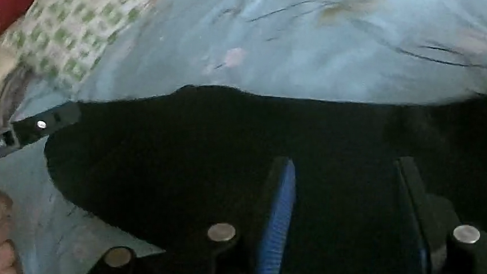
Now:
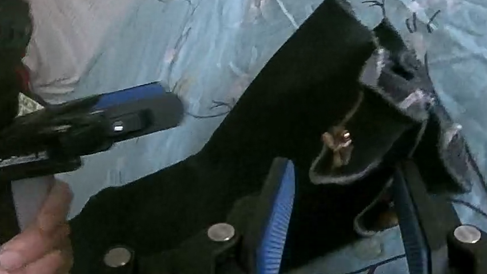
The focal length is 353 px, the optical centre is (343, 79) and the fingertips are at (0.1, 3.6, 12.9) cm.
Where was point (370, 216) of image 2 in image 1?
out of view
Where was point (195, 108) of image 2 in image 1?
[393, 37]
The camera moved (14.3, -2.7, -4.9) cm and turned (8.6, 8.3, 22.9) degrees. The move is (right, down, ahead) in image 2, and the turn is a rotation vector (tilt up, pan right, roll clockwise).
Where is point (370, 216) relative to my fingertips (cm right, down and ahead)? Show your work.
Match in image 1: out of view, so can't triangulate
Depth by eye ≈ 12.9 cm
Right of the camera ≈ 1.0 cm
Down from the camera ≈ 5.3 cm
From the fingertips = (right, down, depth) - fingertips = (1.0, 5.3, 12.9) - (0.1, 3.6, 12.9) = (0.9, 1.7, 0.0) cm
Between the fingers? maybe
